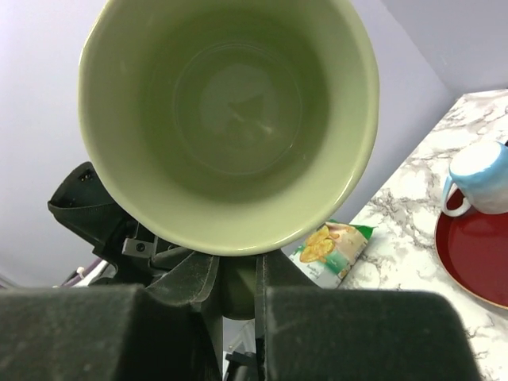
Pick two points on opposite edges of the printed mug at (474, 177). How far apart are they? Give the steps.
Real size ≈ 10.5 cm
Endpoints: (474, 144), (474, 208)
Size in the image = 208 - 144 = 64 px
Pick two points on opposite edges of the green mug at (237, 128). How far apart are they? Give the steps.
Real size ≈ 8.9 cm
Endpoints: (81, 128), (376, 128)
Size in the image = 376 - 81 = 295 px
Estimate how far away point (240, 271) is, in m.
0.109
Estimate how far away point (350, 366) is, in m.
0.029
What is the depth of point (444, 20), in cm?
65.6
